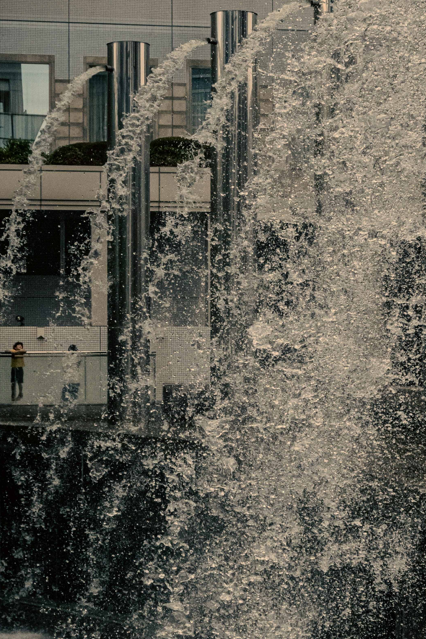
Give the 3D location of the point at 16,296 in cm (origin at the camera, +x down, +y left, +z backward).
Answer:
(-54, 453, -2465)

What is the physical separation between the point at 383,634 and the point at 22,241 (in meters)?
20.3

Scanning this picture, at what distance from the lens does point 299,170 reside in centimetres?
2229

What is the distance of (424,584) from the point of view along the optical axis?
5709 millimetres

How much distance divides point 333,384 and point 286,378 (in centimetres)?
57

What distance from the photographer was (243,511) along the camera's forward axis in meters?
7.31

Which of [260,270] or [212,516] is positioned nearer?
[212,516]

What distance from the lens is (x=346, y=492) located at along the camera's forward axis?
710 centimetres

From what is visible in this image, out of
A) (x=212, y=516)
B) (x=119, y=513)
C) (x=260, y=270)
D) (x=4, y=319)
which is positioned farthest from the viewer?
(x=4, y=319)

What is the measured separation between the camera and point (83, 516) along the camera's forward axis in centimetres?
1298

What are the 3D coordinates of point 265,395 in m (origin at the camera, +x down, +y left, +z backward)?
(0.71, -0.49, -9.90)

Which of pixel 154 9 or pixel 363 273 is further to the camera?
pixel 154 9

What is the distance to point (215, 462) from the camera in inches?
364

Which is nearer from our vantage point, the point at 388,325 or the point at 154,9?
the point at 388,325

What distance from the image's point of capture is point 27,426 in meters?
14.2

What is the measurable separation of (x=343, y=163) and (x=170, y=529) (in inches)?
166

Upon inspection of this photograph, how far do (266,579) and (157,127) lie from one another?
19613mm

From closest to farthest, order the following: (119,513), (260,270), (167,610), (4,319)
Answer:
(167,610), (119,513), (260,270), (4,319)

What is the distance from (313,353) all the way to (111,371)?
560 cm

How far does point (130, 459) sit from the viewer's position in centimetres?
1148

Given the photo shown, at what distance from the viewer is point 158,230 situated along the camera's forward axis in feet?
79.7

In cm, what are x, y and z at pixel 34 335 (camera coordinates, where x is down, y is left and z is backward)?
(34, 386, -2316)

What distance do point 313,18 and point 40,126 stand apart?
9099mm
